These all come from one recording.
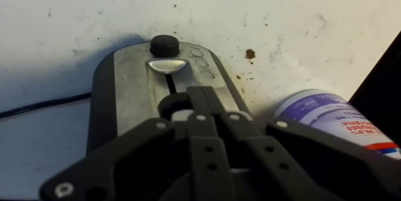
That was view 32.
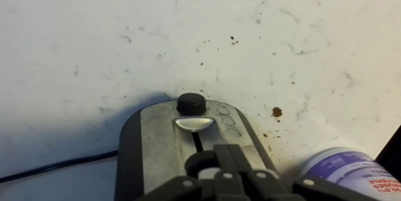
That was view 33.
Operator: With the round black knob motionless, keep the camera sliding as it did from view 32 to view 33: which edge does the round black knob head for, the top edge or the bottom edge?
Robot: the bottom edge
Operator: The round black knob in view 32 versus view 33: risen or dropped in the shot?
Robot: risen
